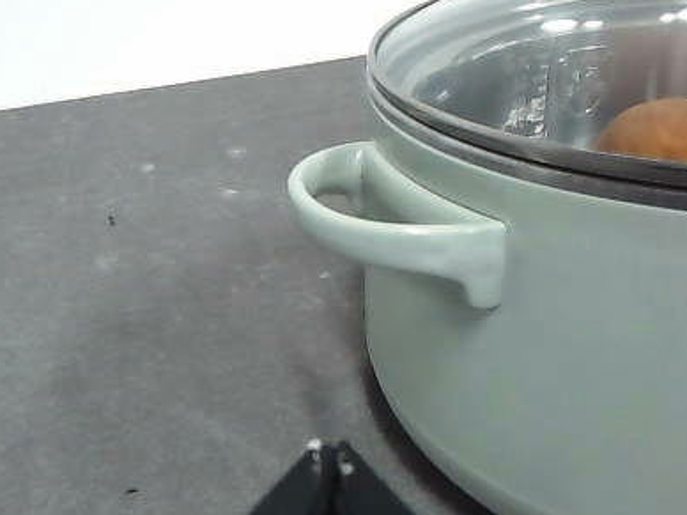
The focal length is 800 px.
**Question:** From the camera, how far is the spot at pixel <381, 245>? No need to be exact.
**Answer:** 20cm

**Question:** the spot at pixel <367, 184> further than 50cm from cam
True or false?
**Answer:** False

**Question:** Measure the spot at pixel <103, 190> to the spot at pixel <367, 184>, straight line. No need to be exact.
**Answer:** 35cm

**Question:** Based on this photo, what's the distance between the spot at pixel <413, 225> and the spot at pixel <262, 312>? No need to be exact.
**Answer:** 21cm

